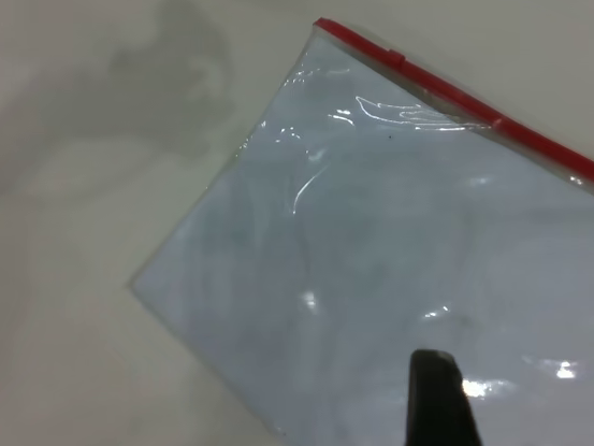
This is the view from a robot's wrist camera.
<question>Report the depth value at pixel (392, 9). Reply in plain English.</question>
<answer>In this image, the depth of pixel (392, 9) is roughly 18.4 inches.</answer>
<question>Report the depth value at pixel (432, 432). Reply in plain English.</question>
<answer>In this image, the depth of pixel (432, 432) is roughly 3.8 inches.</answer>
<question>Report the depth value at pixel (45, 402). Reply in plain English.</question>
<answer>In this image, the depth of pixel (45, 402) is roughly 17.3 inches.</answer>
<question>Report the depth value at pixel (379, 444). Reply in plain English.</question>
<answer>In this image, the depth of pixel (379, 444) is roughly 13.9 inches.</answer>
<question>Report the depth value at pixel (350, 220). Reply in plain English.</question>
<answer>In this image, the depth of pixel (350, 220) is roughly 16.2 inches.</answer>
